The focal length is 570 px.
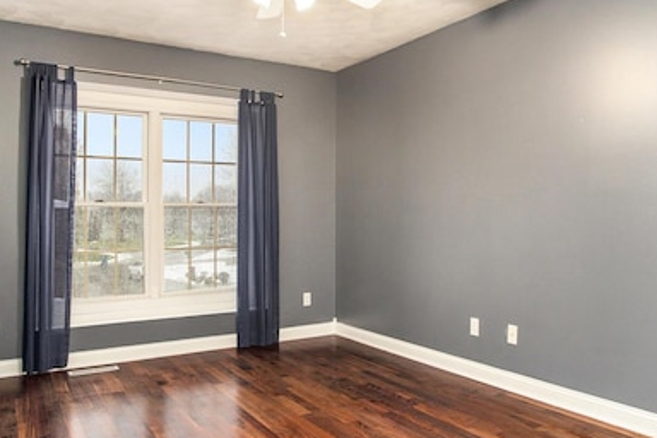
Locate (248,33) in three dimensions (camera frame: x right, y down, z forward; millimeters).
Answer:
(-621, -1451, 4462)

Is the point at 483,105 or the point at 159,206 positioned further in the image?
the point at 159,206

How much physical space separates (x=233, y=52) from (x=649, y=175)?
3438 mm

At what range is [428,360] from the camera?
4.48 metres

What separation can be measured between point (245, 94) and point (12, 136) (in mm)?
1893

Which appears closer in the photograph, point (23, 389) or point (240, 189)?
point (23, 389)

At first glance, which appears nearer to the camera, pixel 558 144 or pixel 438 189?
pixel 558 144

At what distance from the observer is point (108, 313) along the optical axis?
15.1 ft

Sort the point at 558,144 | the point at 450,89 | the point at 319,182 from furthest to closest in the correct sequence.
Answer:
the point at 319,182
the point at 450,89
the point at 558,144

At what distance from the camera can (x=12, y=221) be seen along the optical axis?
4.24 m

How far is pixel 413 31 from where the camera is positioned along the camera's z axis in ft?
14.8

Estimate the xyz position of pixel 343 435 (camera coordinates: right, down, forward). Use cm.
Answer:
(8, 117, 304)

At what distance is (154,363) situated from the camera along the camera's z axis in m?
4.55

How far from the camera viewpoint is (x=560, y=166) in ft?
11.6

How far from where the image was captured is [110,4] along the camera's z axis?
386 centimetres

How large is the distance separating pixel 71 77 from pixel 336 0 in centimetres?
213

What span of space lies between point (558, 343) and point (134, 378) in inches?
115

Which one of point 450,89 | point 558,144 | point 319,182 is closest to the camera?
point 558,144

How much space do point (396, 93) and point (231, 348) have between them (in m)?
2.67

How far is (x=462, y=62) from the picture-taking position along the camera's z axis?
13.9 ft

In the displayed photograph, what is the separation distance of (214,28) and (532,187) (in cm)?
260

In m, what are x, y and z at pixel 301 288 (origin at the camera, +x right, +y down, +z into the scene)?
(-0.26, 0.67, 5.49)

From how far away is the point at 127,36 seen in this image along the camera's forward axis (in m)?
4.57
